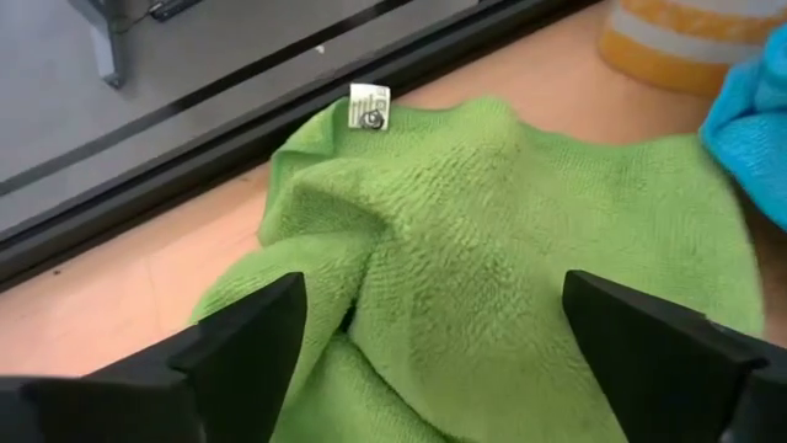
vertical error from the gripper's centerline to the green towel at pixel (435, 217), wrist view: 2 cm up
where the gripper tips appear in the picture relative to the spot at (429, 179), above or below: below
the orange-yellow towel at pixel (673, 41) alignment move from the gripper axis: 11 cm to the right, then 7 cm up
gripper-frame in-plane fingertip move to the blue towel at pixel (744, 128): 12 cm to the right, then 4 cm up
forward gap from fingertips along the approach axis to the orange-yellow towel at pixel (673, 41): 10 cm
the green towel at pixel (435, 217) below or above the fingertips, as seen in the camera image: above
